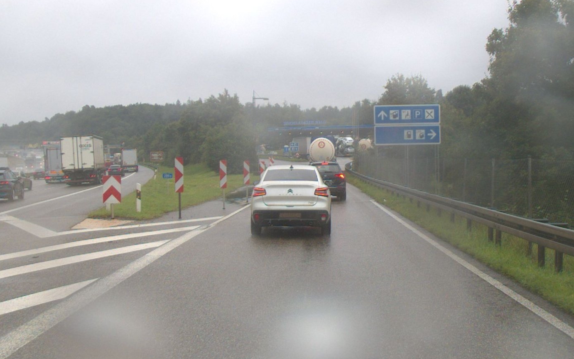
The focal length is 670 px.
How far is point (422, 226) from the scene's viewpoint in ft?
55.8

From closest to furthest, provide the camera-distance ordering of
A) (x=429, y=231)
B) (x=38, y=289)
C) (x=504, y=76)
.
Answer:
(x=38, y=289) → (x=429, y=231) → (x=504, y=76)

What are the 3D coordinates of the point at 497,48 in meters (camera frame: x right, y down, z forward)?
(6.65, -3.92, 20.83)

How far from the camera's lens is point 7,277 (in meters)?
9.30

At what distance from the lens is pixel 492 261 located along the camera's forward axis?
10.4 m

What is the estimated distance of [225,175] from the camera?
25.1 metres

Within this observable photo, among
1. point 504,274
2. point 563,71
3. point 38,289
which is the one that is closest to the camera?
point 38,289

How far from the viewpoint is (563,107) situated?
18.3 meters

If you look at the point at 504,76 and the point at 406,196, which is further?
the point at 406,196

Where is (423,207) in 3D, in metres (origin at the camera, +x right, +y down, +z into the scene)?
(4.72, 0.93, 23.11)

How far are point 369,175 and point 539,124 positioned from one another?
2772 cm

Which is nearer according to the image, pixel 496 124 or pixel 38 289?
pixel 38 289

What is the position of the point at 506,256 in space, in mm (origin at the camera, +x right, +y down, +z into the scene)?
(3399, 1132, 10292)

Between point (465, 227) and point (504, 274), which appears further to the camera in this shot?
point (465, 227)

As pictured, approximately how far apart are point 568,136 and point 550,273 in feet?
35.1

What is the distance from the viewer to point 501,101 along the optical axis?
1990 centimetres

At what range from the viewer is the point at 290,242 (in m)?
13.6

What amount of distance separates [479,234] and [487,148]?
22.1 feet

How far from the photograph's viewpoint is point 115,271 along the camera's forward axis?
9.10m

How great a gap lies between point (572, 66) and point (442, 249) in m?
8.98

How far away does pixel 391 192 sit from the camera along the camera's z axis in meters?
32.5

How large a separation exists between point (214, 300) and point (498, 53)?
15.9 meters

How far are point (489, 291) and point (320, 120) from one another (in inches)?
1830
